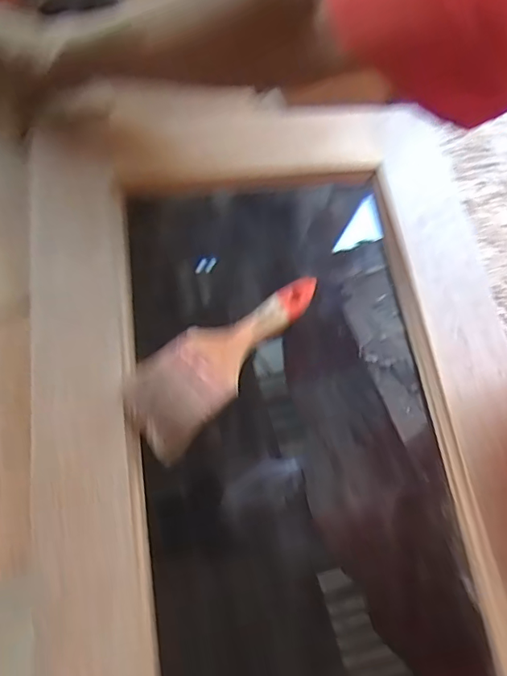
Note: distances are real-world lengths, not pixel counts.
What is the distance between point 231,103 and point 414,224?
0.208 metres

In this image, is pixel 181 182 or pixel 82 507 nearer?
pixel 82 507

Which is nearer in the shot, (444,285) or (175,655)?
(444,285)

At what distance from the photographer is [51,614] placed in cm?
37.1

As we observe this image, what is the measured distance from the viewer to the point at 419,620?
1.934 ft

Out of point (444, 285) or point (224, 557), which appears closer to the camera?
point (444, 285)

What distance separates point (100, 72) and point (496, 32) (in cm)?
33.4

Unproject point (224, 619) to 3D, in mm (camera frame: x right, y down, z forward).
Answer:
(-36, 340, 605)

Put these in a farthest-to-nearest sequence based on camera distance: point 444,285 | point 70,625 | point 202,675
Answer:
point 202,675 → point 444,285 → point 70,625

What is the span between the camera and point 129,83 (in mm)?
474

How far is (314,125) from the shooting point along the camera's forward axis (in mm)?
529

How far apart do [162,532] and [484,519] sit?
16.93 inches

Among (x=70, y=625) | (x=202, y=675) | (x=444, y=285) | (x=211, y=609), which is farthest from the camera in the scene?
(x=211, y=609)

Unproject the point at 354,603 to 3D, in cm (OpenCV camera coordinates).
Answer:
(12.0, 31.9, 61.2)

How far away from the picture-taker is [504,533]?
0.411 meters

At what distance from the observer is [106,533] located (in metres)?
0.392

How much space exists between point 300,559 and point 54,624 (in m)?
0.367

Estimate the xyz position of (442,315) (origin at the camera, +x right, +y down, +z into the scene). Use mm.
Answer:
(168, -19, 476)

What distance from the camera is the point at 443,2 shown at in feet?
0.957

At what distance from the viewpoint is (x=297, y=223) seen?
20.93 inches

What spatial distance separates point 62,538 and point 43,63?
436 mm

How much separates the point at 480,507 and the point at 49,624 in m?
0.346

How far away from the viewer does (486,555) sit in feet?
1.323
